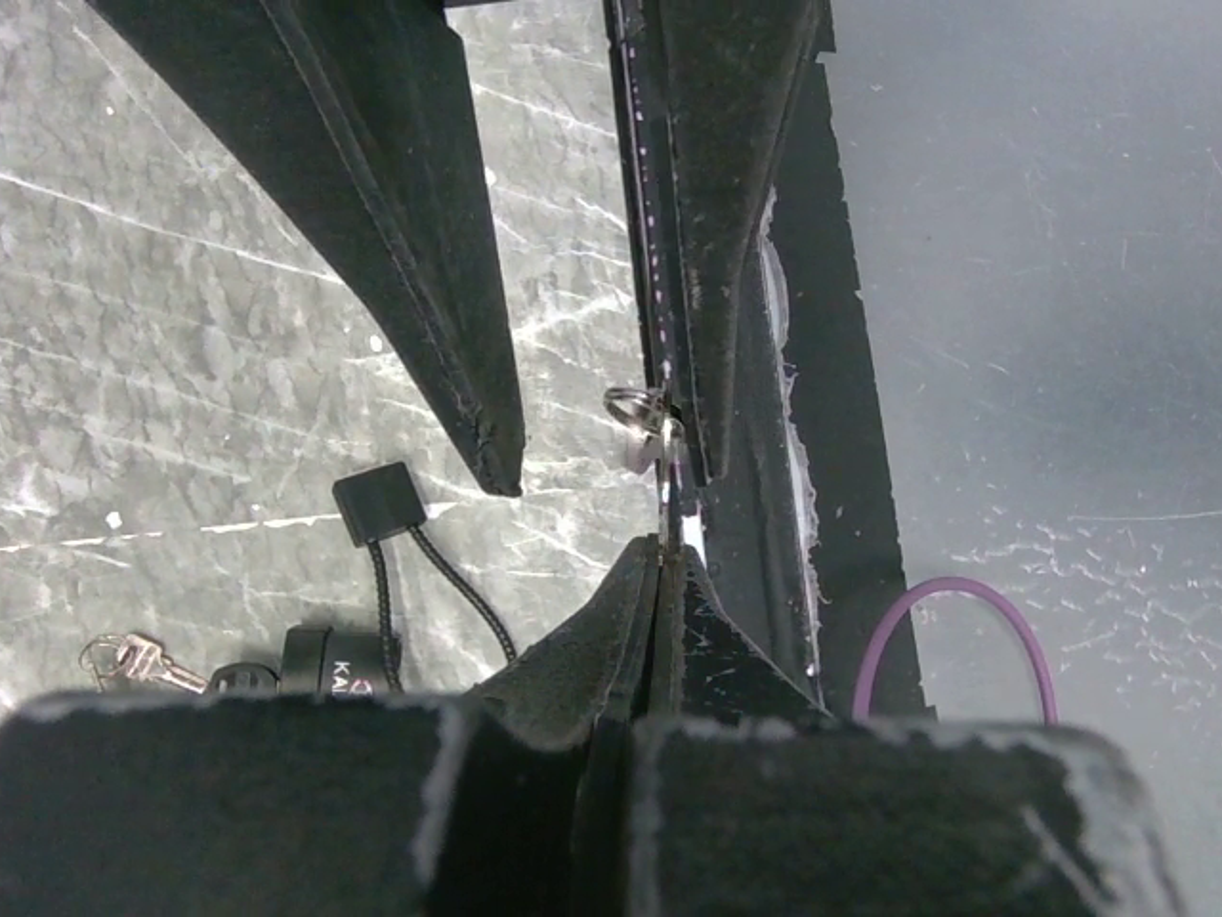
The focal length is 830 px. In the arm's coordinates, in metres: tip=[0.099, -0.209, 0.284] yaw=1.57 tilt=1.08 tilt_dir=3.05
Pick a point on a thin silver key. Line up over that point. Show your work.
Thin silver key: pixel (146, 663)
Going straight down, the gripper lands at: (595, 595)
Offset right in the image ≈ -0.203 m
Offset up in the image ≈ -0.036 m
Image right, in the arm's axes = (cos(yaw), sin(yaw)) = (cos(1.57), sin(1.57)) = (0.001, 1.000)
Image up, in the arm's axes = (-sin(yaw), cos(yaw)) = (-1.000, 0.001)
Move = offset right × image right + offset up × image up = -0.203 × (0.001, 1.000) + (-0.036) × (-1.000, 0.001) = (0.036, -0.203) m
Target = tip + move = (0.099, -0.209) + (0.036, -0.203) = (0.135, -0.412) m
Distance to move = √(0.036² + (-0.203)²) = 0.206 m
Lined up before the move (within 0.02 m)? 0.206 ≥ 0.02, so no
